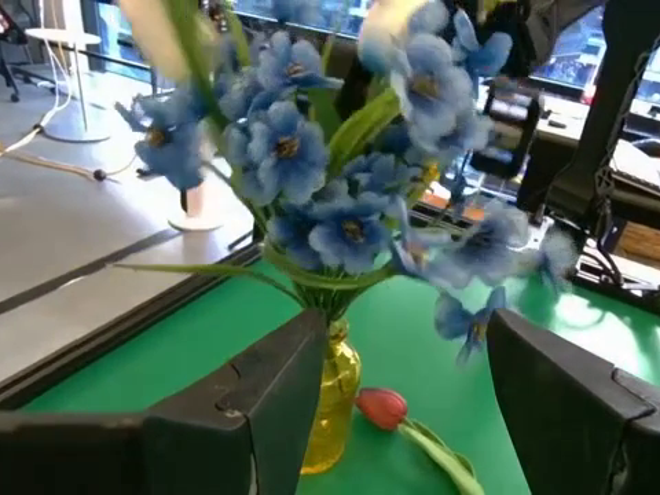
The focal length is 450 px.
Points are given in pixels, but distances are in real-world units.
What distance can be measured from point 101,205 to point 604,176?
2768mm

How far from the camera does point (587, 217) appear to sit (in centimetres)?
60.6

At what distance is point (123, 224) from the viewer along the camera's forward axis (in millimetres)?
2582

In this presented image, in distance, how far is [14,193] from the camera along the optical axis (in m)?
2.727

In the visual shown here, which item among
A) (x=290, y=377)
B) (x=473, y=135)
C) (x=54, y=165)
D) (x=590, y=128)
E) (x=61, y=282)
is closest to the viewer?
(x=290, y=377)

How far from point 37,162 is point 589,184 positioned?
11.231 ft

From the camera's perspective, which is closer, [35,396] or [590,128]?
[35,396]

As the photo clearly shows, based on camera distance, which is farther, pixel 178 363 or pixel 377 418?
pixel 178 363

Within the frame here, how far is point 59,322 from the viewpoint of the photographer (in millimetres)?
1828

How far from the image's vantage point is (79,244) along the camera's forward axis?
7.758ft

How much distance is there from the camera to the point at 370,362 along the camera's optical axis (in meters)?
0.477

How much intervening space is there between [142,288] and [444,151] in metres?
2.096

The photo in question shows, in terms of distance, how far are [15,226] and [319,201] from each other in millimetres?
2762

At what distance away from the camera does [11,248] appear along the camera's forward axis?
225.8cm

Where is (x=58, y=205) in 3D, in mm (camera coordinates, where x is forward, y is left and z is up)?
(2667, 1545, 239)

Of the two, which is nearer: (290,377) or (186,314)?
(290,377)

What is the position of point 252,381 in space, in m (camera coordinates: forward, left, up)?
(0.071, 0.012, -0.021)

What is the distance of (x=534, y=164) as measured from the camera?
0.950 metres

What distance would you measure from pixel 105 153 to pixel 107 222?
3.462ft

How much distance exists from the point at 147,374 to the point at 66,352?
0.076 metres

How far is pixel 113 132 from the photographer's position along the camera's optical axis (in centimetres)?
374.5

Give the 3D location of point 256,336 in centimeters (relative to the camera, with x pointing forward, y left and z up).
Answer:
(49.3, 7.9, -9.7)

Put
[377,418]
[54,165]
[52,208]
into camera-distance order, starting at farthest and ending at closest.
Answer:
[54,165]
[52,208]
[377,418]
